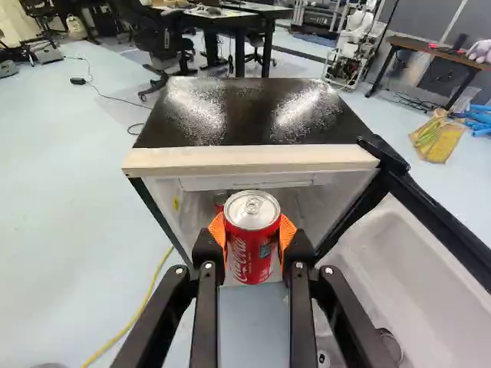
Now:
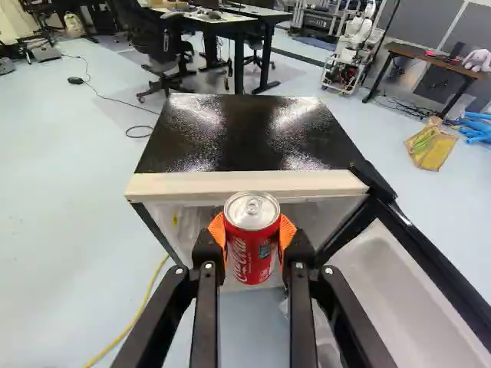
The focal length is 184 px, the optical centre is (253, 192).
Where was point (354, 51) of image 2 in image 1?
[355, 45]
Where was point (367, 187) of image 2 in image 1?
[378, 160]
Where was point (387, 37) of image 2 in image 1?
[388, 31]
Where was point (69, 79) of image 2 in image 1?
[71, 79]
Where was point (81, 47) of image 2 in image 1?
[83, 49]
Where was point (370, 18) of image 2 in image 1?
[371, 11]
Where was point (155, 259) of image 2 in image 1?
[158, 253]
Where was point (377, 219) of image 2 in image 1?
[389, 194]
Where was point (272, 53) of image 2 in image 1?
[273, 50]
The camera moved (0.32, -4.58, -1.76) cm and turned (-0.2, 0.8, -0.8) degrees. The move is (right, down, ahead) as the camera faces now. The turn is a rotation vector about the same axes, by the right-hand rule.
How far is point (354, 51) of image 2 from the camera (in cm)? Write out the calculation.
Match in image 1: (355, 45)
Lens distortion: small
Corrected for the turn = (355, 45) rotated by (0.2, -0.8, 0.8) degrees = (354, 46)
Shift in y = 46 − 51 = -5 px, too small to triangulate
Estimated depth ≈ 226.2 cm
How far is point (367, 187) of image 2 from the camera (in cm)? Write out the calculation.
Match in image 1: (378, 160)
Lens distortion: small
Corrected for the turn = (378, 160) rotated by (0.2, -0.8, 0.8) degrees = (375, 161)
Shift in y = 161 − 187 = -26 px
Pixels from centre = 161 − 192 = -31 px
Depth = (focal length × move down − pixels from centre × move ahead) / shift = (184 × (-4.58) − (-31) × (-1.76)) / (-26) = (-842.72 − 54.56) / (-26) = -897.28 / (-26) = 34.5 cm
